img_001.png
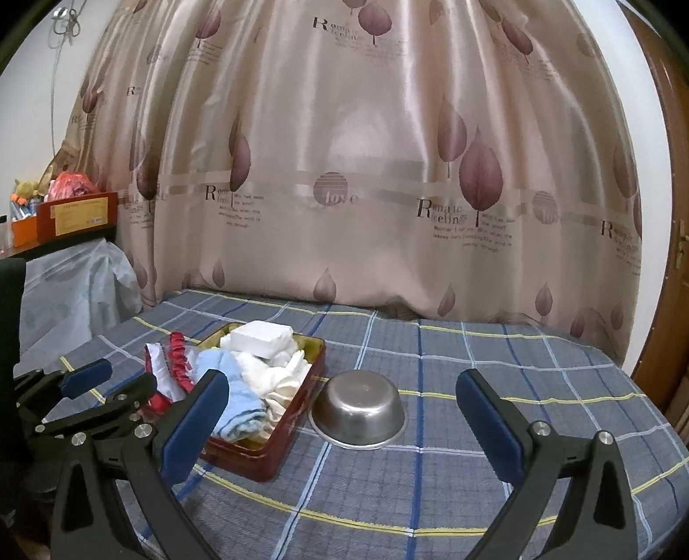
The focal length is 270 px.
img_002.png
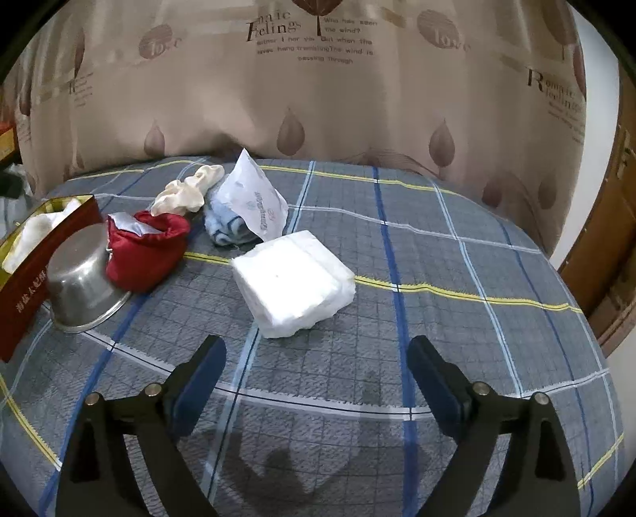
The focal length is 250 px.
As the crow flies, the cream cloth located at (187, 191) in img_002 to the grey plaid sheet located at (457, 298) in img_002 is 28.4 centimetres.
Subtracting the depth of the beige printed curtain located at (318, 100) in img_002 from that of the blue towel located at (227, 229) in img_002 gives -10.3 centimetres.
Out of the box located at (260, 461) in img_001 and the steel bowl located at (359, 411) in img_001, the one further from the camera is the steel bowl.
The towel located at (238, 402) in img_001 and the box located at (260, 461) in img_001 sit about 7.1 centimetres from each other.
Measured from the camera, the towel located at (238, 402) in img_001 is 24.5 centimetres away.
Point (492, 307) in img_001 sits 56.2 centimetres from the camera.
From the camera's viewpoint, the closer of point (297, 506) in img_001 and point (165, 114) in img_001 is point (297, 506) in img_001.
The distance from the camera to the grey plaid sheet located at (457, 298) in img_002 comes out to 20.2 centimetres.
